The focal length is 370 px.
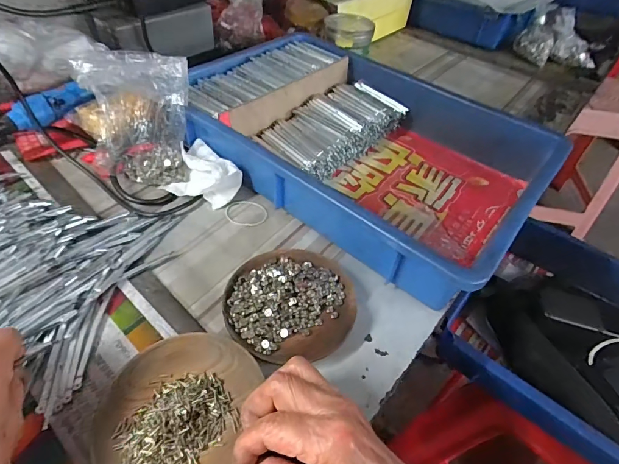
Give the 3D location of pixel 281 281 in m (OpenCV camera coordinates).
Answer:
(-0.025, 0.045, 0.332)

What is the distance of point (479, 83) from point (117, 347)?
2.778ft

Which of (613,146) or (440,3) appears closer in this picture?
(440,3)

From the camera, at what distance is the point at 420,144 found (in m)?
0.551

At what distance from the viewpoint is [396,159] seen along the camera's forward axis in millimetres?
512

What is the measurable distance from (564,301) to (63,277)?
2.087 ft

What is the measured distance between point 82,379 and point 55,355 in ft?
0.095

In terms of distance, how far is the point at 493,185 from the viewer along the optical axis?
483 millimetres

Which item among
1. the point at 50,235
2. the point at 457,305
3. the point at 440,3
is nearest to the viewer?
the point at 50,235

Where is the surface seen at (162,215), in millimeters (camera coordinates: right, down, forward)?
(-162, -18, 408)

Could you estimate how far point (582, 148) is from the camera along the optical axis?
1409 millimetres

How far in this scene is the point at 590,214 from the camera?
1.345 m

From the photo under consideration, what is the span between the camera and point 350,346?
321 mm

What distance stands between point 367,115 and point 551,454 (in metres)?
0.491

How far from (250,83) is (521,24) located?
73.3cm

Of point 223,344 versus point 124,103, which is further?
point 124,103

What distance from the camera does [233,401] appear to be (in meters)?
0.275

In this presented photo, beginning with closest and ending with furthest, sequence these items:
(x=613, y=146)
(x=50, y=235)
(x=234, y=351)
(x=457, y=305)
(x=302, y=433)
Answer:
(x=302, y=433), (x=234, y=351), (x=50, y=235), (x=457, y=305), (x=613, y=146)

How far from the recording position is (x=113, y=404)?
264 millimetres

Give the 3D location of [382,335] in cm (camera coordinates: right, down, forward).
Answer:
(6.5, 9.3, 33.2)

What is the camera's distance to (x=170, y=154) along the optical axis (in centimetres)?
43.4

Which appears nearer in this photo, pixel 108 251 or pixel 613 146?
pixel 108 251

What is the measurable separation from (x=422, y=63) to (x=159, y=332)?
719mm
